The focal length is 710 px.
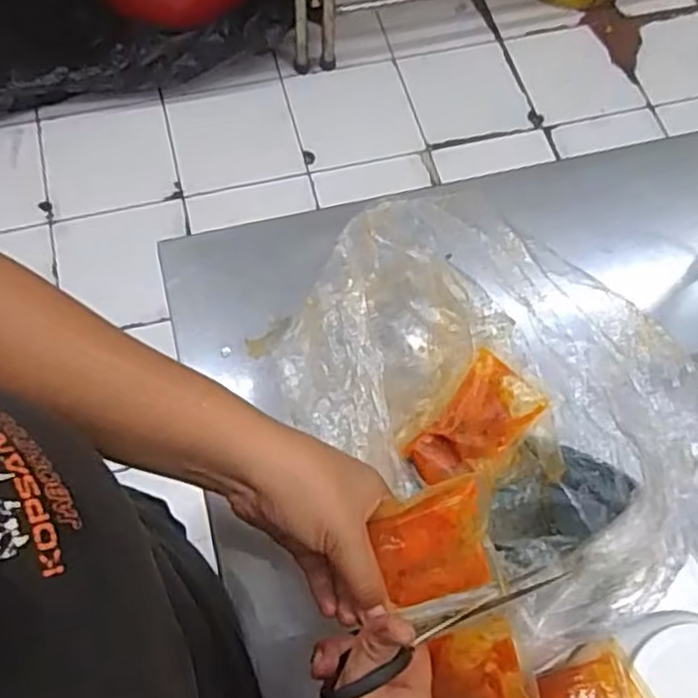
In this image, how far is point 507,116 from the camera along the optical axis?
183.1 cm

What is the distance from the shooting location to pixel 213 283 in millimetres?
634

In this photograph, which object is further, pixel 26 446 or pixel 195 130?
pixel 195 130

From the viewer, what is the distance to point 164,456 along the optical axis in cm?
37.8

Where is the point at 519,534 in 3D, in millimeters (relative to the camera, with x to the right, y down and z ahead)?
(125, 136, 525)

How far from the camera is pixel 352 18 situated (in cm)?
189.2

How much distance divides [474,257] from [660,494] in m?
0.213

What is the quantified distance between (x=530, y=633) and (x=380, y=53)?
1.744m

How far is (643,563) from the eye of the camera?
1.491 ft

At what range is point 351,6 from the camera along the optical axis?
180.3cm

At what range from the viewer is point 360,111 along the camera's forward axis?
1864mm

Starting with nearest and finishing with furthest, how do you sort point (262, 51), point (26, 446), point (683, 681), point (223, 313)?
point (26, 446), point (683, 681), point (223, 313), point (262, 51)

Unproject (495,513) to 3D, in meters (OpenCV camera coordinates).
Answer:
(0.111, 0.124, 0.540)

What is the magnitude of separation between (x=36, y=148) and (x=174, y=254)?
1.348 metres

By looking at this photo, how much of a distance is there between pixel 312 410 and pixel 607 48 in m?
1.884

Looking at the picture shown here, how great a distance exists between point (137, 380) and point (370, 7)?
1.714m

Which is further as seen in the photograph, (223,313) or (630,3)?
(630,3)

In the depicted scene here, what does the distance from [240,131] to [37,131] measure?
50.2 cm

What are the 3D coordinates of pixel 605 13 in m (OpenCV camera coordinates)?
(0.731, -0.954, 2.018)

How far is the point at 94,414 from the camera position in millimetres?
365

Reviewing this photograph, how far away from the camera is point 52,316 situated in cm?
36.8

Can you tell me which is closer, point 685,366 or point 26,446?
point 26,446

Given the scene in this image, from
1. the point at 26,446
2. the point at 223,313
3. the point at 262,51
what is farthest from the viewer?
the point at 262,51
